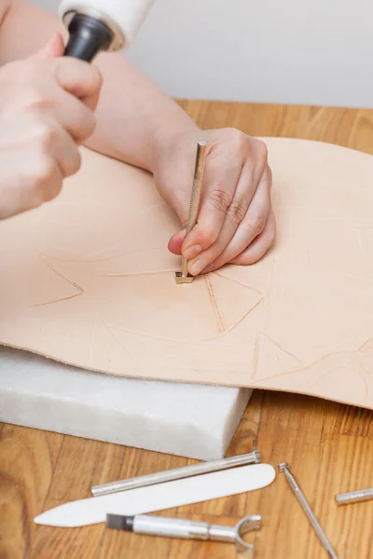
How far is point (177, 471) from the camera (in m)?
0.814
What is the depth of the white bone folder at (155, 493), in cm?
79.4
